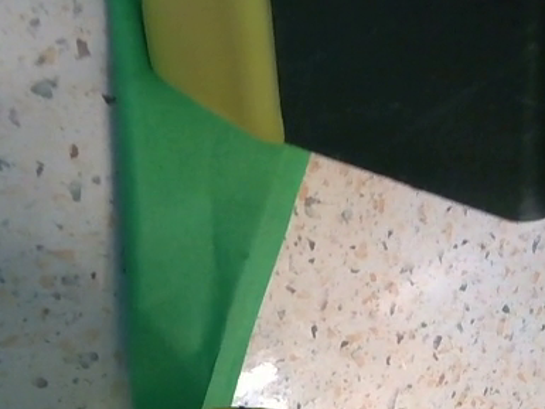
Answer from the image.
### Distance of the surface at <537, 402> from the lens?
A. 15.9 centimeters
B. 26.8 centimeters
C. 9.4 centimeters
A

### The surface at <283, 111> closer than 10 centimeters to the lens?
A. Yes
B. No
A

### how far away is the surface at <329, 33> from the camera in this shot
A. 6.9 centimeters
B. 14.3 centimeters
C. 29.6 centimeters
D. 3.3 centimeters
A

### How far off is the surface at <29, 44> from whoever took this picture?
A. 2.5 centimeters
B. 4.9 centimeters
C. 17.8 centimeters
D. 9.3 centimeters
D

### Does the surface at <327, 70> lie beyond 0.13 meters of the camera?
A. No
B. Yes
A

